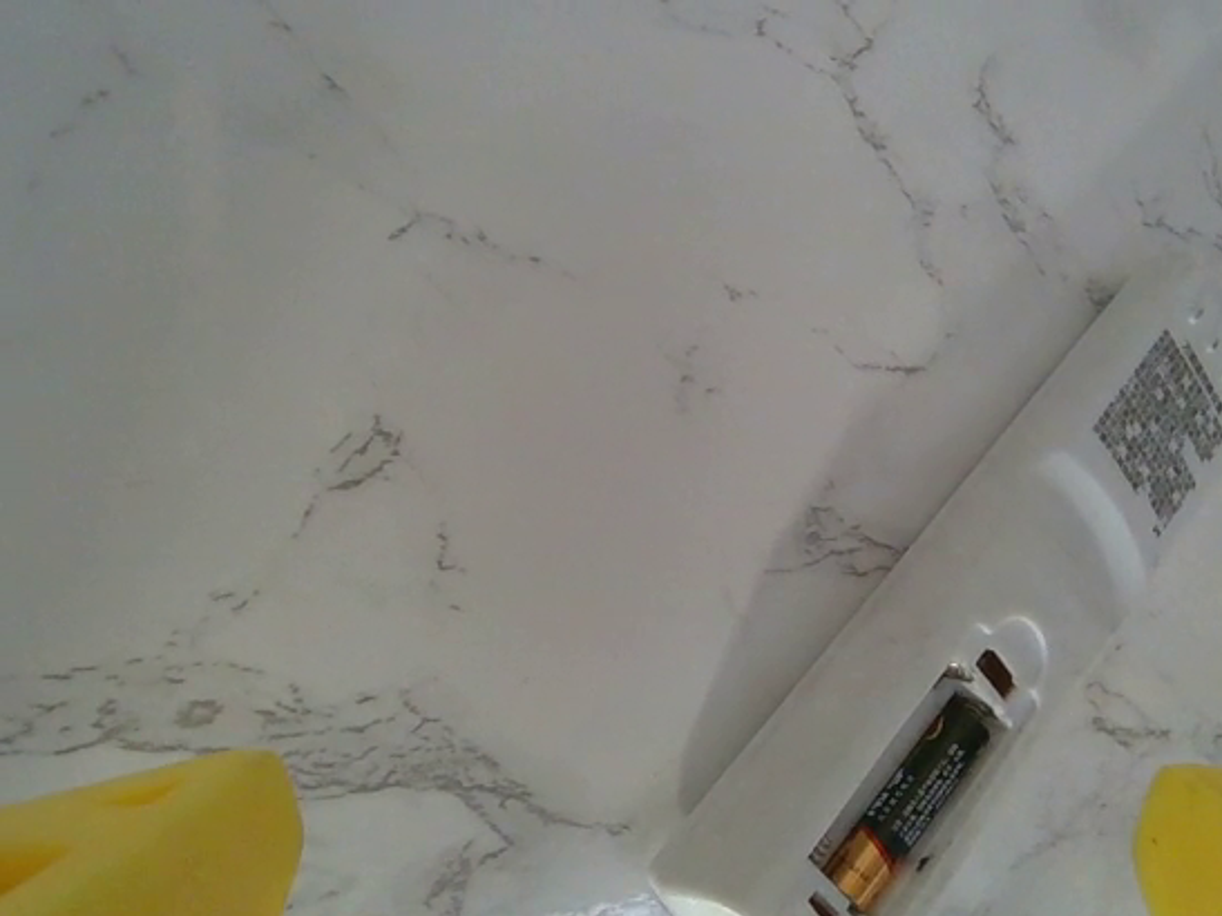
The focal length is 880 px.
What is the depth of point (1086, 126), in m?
0.205
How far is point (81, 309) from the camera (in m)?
0.119
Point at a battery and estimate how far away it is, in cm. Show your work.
Position in the image: (903, 809)
Edge pixels: (844, 893), (980, 702)
Apparent size = √((980 - 844)² + (893 - 702)²) = 234 px
True size ≈ 4.5 cm
Depth = focal length · true size / apparent size = 880 · 4.5 / 234 = 16.9 cm
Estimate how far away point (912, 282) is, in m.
0.183
